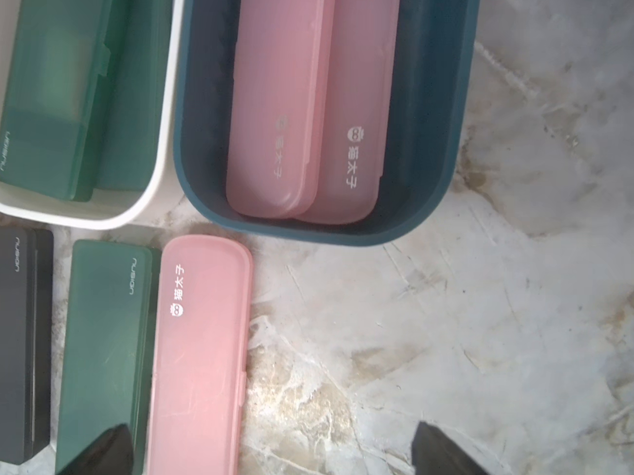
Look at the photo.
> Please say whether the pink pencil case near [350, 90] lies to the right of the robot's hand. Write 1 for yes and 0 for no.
1
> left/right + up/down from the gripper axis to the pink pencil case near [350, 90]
right 4.9 cm, then up 8.4 cm
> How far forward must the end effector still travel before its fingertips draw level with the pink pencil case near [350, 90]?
18.1 cm
